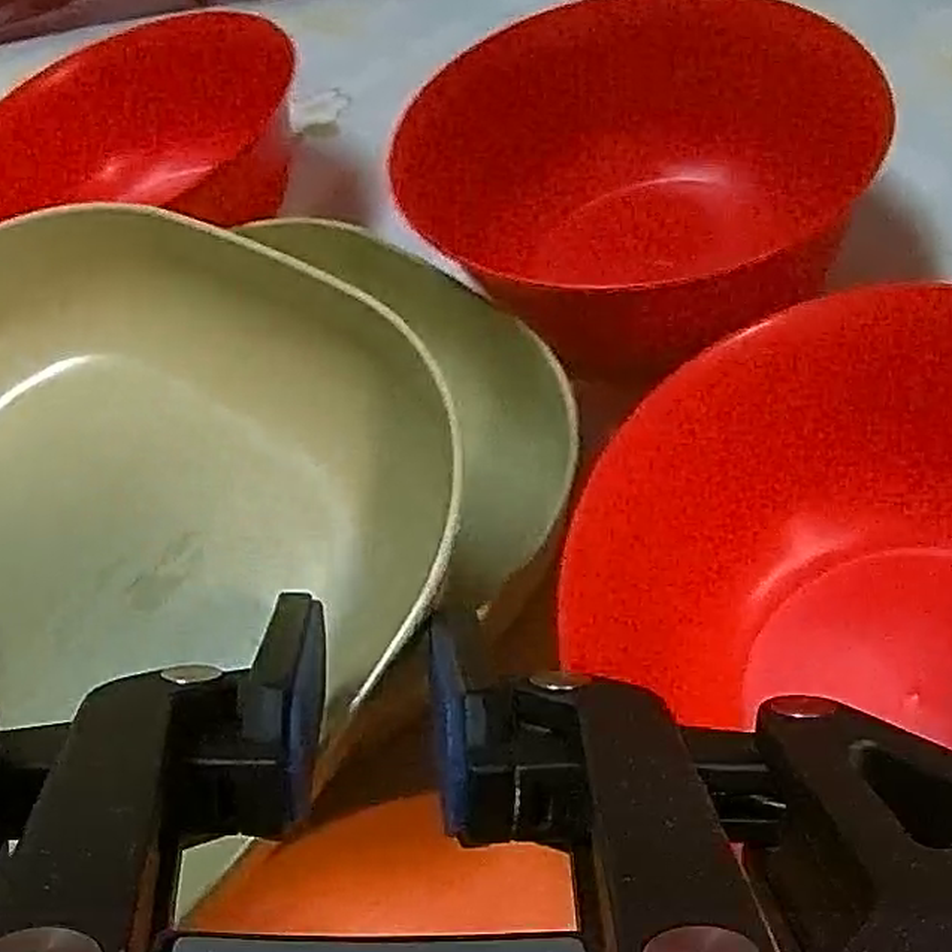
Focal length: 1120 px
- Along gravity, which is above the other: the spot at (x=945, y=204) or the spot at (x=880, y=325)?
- The spot at (x=880, y=325).
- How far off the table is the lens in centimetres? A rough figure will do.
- About 19 centimetres.
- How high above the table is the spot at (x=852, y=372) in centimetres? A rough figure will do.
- About 4 centimetres.
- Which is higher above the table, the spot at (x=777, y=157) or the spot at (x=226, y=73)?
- The spot at (x=226, y=73).
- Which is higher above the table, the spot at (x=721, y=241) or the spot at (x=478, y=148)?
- The spot at (x=478, y=148).
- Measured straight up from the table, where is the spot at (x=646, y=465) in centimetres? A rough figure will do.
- About 5 centimetres.
